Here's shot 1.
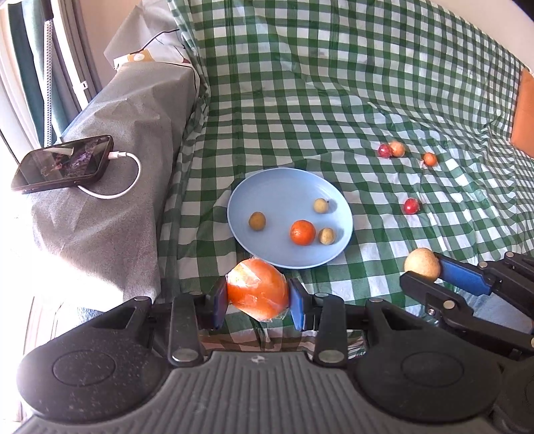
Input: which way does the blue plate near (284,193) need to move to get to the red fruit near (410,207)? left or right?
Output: right
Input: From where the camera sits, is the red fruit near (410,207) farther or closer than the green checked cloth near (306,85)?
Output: closer
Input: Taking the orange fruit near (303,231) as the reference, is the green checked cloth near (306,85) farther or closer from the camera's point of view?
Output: farther
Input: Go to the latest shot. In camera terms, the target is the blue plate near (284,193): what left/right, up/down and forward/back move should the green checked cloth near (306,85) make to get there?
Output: left 8.9 cm, then down 33.5 cm, then back 18.2 cm
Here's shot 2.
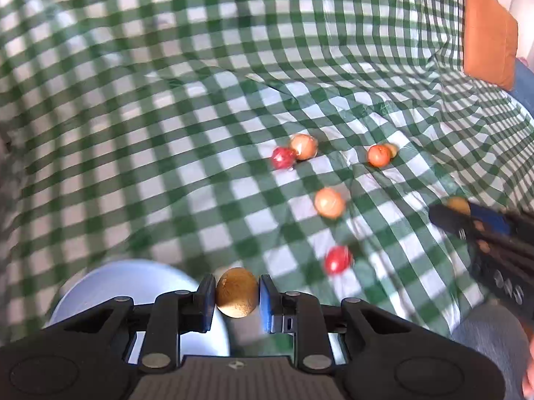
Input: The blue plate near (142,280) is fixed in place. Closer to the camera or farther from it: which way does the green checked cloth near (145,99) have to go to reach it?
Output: closer
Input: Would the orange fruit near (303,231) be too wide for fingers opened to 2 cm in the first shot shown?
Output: yep
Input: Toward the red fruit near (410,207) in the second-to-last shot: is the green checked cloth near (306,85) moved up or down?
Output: down
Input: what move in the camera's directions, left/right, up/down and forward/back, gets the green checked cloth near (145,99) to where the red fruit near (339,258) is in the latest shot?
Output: right 28.2 cm, then down 25.8 cm, then back 15.2 cm
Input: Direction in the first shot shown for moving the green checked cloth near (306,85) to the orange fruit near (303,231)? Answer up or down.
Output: down
